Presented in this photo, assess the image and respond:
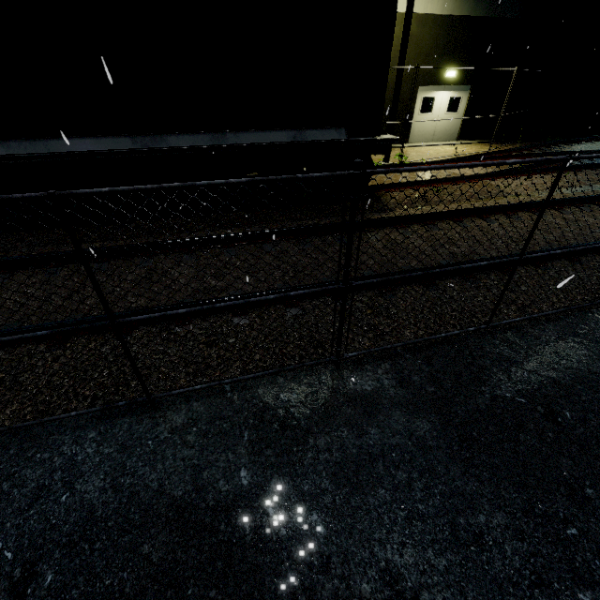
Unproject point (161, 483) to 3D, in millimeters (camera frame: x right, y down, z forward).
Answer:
(-1161, 1539, 2520)

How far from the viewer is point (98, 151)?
5.93 metres

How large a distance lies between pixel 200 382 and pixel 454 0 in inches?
723

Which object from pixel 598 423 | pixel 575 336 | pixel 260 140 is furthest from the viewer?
pixel 260 140

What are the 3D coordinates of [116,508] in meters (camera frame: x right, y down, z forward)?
(-1.46, 1.67, 2.40)

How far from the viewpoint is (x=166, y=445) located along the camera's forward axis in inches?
109

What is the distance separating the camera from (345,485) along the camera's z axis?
254 cm

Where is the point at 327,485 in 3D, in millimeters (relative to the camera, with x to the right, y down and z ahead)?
(233, 1562, 2531)

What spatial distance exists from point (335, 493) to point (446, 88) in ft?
61.1

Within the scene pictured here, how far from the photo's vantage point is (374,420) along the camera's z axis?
117 inches

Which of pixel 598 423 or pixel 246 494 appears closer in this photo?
pixel 246 494

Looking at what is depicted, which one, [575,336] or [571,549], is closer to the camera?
[571,549]

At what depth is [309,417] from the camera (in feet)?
9.84

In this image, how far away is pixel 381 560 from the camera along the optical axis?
227 cm

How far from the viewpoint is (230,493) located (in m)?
2.45

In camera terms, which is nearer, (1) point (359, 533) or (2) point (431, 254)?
(1) point (359, 533)

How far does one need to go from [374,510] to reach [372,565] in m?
0.35

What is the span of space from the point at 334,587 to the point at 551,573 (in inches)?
66.1

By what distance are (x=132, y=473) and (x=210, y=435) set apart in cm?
68

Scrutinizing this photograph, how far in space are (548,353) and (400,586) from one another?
312 cm

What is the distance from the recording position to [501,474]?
2.68m

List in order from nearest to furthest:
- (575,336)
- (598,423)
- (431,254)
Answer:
(598,423)
(575,336)
(431,254)

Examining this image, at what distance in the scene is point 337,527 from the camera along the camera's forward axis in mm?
2365
